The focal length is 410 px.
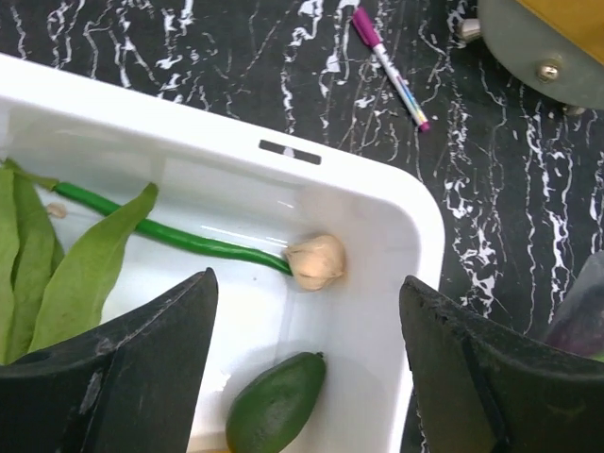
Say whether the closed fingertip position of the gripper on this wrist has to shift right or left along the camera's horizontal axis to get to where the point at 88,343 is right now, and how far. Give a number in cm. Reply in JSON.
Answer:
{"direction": "left", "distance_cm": 4.5}

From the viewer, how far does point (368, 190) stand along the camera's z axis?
0.803ft

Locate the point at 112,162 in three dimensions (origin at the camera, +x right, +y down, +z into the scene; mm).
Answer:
(-126, -43, 275)

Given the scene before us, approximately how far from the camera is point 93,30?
0.359 metres

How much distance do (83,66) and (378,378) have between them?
34.8 cm

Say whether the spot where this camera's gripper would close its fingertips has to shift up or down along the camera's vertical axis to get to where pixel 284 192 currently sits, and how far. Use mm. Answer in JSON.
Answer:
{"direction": "up", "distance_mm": 43}

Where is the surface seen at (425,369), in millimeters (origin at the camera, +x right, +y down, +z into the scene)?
(34, 39, 110)

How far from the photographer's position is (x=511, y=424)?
0.063 meters

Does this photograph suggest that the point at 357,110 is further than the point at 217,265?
Yes

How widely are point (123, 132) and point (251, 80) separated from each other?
0.638 ft

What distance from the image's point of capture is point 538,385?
55 millimetres

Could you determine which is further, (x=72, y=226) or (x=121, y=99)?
(x=72, y=226)

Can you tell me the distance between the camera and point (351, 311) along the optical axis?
0.324 meters

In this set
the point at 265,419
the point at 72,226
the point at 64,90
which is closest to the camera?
the point at 64,90

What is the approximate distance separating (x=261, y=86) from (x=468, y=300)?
29.8 cm

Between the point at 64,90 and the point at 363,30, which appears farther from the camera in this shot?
the point at 363,30

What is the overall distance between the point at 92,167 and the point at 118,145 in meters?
0.066

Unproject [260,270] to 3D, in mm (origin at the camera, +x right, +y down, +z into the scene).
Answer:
(-37, 39, 368)

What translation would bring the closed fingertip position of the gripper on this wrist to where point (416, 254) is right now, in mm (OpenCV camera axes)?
(69, -3, 101)

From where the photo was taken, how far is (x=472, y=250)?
423 mm

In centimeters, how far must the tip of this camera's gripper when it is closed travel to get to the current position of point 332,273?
19.7

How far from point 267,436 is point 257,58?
0.330 m

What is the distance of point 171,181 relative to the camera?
0.962ft

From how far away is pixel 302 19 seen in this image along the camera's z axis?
405mm

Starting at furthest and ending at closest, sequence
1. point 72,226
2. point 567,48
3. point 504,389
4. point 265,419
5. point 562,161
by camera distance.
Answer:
1. point 562,161
2. point 567,48
3. point 72,226
4. point 265,419
5. point 504,389

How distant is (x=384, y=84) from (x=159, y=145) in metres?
0.271

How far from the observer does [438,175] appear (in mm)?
423
